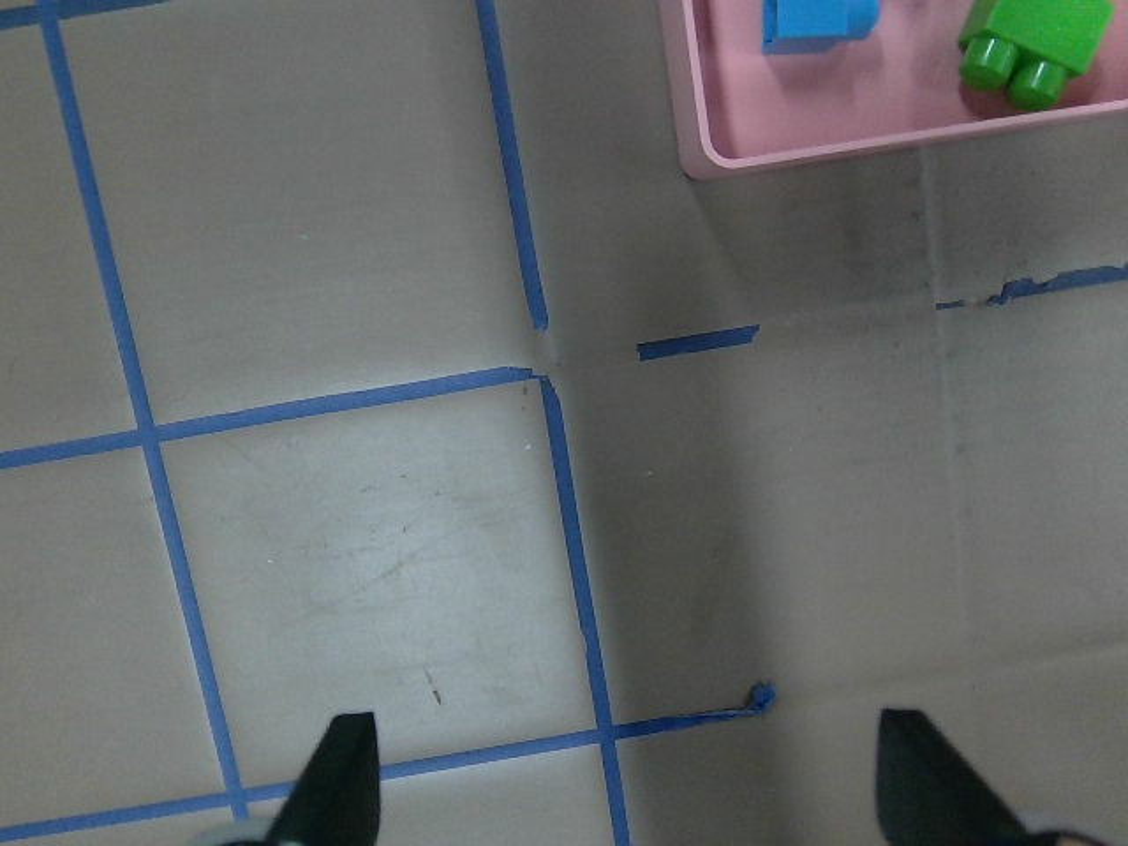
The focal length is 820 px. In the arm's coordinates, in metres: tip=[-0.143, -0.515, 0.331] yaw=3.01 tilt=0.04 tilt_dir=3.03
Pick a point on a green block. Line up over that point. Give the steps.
Green block: pixel (1024, 44)
Spot straight below the gripper: (569, 458)
Offset right in the picture ≈ 0.248 m
Offset up in the picture ≈ 0.223 m
Picture right, in the arm's axes = (cos(yaw), sin(yaw)) = (cos(3.01), sin(3.01)) = (-0.991, 0.131)
Picture up, in the arm's axes = (-sin(yaw), cos(yaw)) = (-0.131, -0.991)
Move = offset right × picture right + offset up × picture up = 0.248 × (-0.991, 0.131) + 0.223 × (-0.131, -0.991) = (-0.275, -0.189) m
Target = tip + move = (-0.143, -0.515) + (-0.275, -0.189) = (-0.418, -0.704) m
Distance to move = √((-0.275)² + (-0.189)²) = 0.334 m
Lined up already (within 0.02 m)? 0.334 ≥ 0.02, so no
